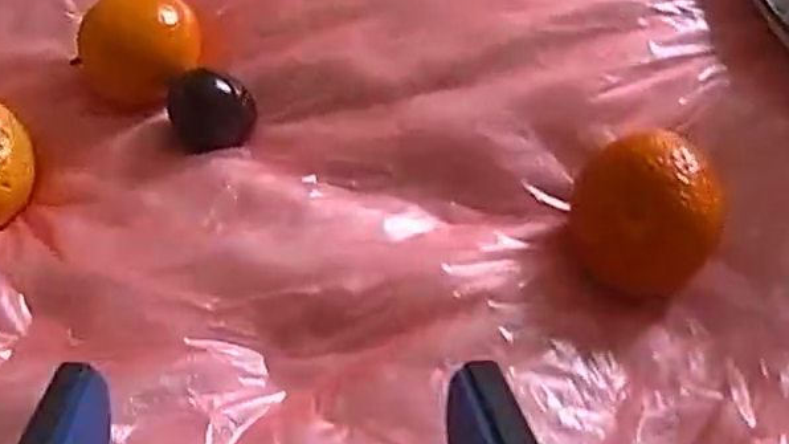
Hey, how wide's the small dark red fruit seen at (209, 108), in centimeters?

The small dark red fruit seen at (209, 108) is approximately 2.7 centimeters in width.

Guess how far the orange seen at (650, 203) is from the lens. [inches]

Along the camera's viewing axis, the orange seen at (650, 203) is 7.8 inches out.

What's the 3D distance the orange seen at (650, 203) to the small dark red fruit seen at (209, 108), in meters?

A straight line from the orange seen at (650, 203) to the small dark red fruit seen at (209, 108) would be 0.130 meters long.

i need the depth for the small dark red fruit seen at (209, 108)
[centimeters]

Measured from the camera, the small dark red fruit seen at (209, 108) is 24.5 centimeters away.

